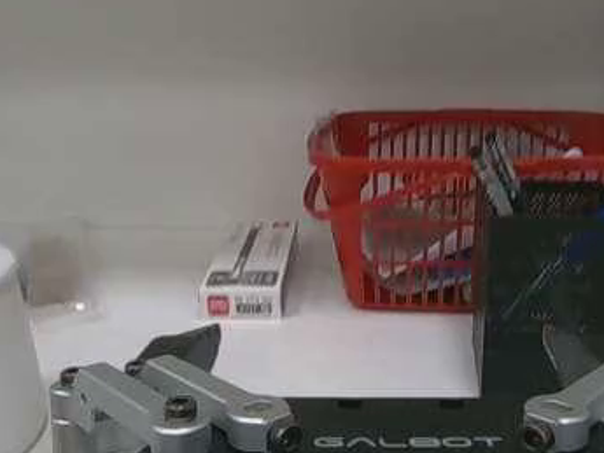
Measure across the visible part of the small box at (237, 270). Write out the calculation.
Physical size ≈ 5.8 cm
Edge pixels: (209, 270), (287, 270)
Apparent size = 287 − 209 = 78 px
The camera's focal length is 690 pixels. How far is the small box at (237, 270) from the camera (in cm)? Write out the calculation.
Depth = focal length × physical size ÷ apparent size = 690 × 5.8 ÷ 78 = 51.3 cm
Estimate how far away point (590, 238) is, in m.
0.342
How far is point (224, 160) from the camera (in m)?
0.635
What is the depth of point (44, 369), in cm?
41.3
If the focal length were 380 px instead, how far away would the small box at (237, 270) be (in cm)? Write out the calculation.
Depth = focal length × physical size ÷ apparent size = 380 × 5.8 ÷ 78 = 28.3 cm
